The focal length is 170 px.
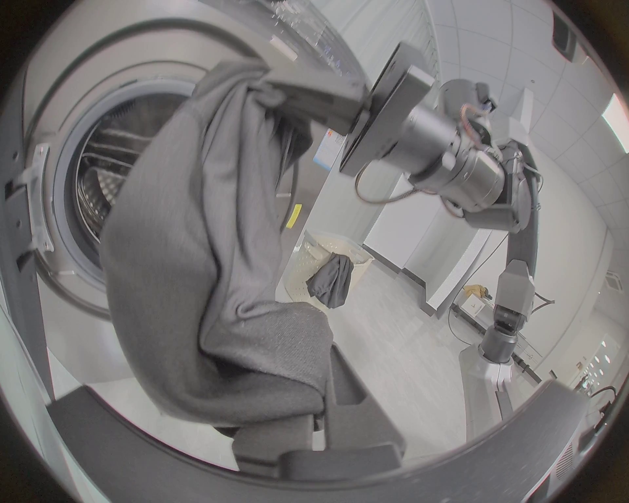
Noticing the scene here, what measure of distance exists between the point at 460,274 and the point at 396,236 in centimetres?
108.7

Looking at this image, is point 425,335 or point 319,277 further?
point 425,335

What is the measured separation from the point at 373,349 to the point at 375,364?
0.094m

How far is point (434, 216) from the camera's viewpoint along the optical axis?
2.022m

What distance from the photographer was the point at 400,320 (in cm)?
118.9

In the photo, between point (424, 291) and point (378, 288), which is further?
point (424, 291)

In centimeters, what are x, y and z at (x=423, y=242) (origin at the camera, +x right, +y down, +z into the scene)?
(157.4, -11.4, 220.4)

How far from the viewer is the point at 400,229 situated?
2.254 meters

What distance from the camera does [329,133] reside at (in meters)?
0.300

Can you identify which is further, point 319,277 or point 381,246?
point 381,246

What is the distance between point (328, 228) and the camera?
166.1 centimetres

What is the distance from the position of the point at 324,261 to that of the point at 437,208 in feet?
7.127

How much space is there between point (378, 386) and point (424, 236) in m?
2.207

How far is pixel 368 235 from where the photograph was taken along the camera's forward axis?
8.157 ft

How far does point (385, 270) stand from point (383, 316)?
1.175 metres

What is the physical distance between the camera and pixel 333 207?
1.546 metres

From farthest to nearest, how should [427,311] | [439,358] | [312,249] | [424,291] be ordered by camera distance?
[424,291]
[427,311]
[439,358]
[312,249]

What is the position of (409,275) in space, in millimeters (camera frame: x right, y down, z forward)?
(1467, 391, 2405)

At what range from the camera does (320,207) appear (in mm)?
1428

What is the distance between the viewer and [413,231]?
2175mm

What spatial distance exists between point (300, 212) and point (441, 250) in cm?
252.9

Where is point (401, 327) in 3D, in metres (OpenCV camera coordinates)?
(0.627, 0.560, 1.086)

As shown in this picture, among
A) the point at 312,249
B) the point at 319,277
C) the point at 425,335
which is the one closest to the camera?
the point at 319,277
